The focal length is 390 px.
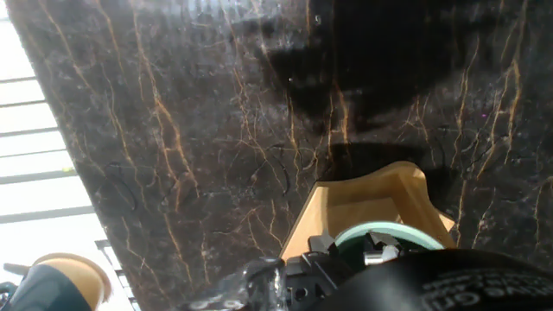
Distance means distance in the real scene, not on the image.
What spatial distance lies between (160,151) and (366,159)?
0.184 m

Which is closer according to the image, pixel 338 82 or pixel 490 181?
pixel 338 82

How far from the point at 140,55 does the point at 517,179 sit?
35.8 centimetres

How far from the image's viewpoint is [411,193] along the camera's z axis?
34.3cm

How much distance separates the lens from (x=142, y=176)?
0.354 meters

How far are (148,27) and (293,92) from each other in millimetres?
118

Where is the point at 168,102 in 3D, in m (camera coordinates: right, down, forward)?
(-0.092, -0.045, 0.316)

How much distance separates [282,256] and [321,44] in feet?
0.744

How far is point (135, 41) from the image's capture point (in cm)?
28.9

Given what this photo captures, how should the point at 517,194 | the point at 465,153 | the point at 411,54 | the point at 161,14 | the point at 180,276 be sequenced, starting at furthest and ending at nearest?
the point at 180,276 > the point at 517,194 > the point at 465,153 > the point at 411,54 > the point at 161,14

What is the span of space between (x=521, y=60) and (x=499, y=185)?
0.127 m

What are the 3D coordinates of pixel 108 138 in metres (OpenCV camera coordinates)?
(-0.146, -0.016, 0.331)

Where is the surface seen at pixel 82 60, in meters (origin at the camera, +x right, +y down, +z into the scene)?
(-0.150, -0.073, 0.295)

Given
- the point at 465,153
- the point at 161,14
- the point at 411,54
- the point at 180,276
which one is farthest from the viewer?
the point at 180,276

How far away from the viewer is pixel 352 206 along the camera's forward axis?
0.374 meters

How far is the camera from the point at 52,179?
0.354 metres

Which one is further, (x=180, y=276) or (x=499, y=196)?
(x=180, y=276)

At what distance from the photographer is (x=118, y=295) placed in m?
0.441

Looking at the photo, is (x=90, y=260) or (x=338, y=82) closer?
(x=338, y=82)

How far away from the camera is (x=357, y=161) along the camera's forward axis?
35.8cm

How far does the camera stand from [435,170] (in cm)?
36.9

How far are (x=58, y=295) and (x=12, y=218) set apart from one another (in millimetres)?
86

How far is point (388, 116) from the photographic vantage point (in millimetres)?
334
